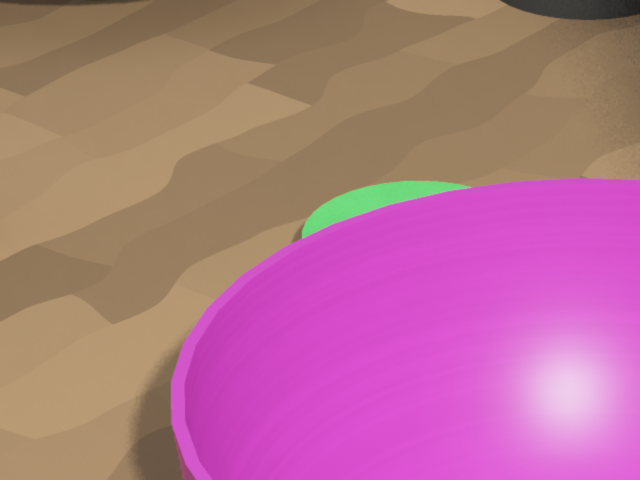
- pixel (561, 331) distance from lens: 0.66 m
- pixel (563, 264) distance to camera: 0.66 m
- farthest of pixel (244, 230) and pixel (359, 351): pixel (244, 230)
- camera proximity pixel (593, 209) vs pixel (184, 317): pixel (593, 209)
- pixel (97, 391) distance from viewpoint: 0.73 m
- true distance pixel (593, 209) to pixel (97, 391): 0.16 m
